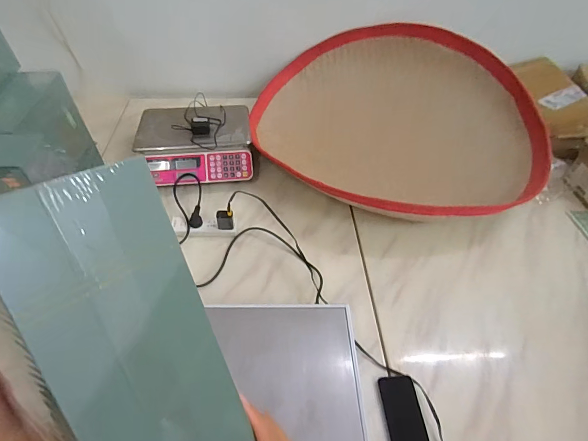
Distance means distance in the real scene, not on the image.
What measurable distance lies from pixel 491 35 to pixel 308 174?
49.58 inches

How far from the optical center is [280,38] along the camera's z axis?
157.6 centimetres

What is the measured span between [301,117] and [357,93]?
0.234m

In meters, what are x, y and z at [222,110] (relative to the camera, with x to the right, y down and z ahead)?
(-0.236, -0.365, 1.118)

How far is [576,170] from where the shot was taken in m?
1.056

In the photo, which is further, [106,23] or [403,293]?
[106,23]

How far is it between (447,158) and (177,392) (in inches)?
43.10

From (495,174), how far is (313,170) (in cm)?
53.4

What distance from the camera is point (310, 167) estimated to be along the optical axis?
1130mm

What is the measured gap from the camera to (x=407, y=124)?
1229mm

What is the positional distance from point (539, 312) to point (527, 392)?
0.193 m

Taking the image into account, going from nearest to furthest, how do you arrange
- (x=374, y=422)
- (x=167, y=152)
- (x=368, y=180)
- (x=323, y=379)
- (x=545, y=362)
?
(x=323, y=379)
(x=374, y=422)
(x=545, y=362)
(x=167, y=152)
(x=368, y=180)

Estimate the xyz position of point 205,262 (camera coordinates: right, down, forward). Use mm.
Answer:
(-222, 104, 866)

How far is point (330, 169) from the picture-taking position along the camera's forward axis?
1.143 meters

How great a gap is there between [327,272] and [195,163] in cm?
49.0

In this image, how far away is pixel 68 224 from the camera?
174mm

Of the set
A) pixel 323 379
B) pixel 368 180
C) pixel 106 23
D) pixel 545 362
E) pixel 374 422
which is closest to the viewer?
pixel 323 379

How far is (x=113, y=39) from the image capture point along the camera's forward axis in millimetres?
1311

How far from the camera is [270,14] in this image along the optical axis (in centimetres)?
151.9

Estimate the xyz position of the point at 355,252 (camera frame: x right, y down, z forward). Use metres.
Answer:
(0.158, 0.081, 0.911)

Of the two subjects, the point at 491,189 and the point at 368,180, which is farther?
the point at 368,180

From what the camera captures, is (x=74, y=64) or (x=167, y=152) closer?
(x=167, y=152)

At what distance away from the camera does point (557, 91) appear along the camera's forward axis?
1118mm
